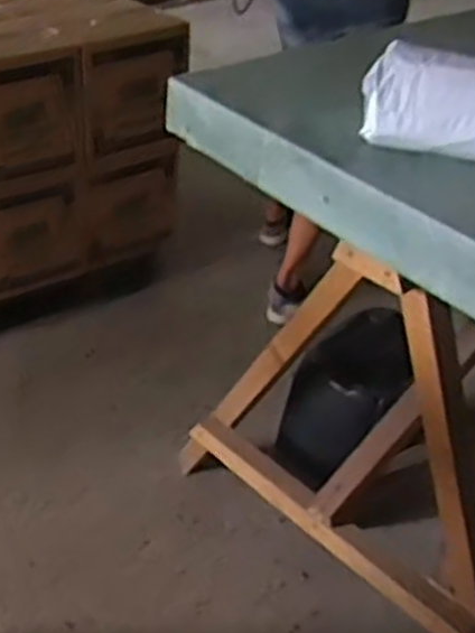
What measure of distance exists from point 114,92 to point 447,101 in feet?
3.623

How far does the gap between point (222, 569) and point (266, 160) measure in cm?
81.3

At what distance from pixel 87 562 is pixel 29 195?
0.859m

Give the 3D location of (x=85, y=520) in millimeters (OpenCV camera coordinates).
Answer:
(-306, 412, 1615)

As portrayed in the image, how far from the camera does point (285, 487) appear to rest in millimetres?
1480

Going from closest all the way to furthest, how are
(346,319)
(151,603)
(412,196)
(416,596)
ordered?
1. (412,196)
2. (416,596)
3. (151,603)
4. (346,319)

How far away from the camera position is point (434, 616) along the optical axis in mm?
1281

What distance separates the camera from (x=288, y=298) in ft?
7.235

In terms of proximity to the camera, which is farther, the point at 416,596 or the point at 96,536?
the point at 96,536

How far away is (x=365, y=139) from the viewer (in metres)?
1.118

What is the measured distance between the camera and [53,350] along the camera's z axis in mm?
2037

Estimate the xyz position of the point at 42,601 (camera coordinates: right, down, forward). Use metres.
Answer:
(-0.361, 0.527, 1.461)

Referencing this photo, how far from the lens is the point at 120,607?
149.5cm

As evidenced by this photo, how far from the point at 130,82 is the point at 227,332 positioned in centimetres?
62.8

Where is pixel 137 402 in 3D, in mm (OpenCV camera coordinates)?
(-235, 202, 1894)

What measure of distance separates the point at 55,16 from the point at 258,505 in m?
1.163

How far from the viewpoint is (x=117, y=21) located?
6.045 feet

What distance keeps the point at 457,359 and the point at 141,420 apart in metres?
0.877

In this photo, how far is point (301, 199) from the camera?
3.727 feet

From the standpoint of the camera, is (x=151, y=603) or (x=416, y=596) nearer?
(x=416, y=596)

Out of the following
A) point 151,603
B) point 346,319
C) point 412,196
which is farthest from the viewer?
point 346,319

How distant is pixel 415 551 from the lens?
1568 mm

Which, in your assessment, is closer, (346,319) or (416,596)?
(416,596)
